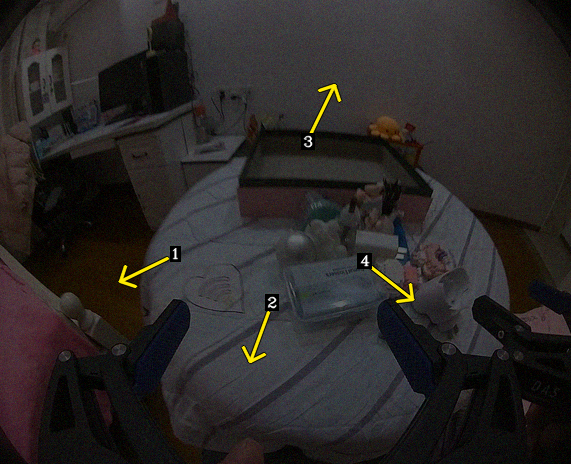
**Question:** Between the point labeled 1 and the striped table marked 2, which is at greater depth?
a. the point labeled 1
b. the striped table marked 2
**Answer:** a

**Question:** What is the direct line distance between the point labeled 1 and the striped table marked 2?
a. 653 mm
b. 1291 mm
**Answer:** b

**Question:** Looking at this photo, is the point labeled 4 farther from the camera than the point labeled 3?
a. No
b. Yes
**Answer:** a

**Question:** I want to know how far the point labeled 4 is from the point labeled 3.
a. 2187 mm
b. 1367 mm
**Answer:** b

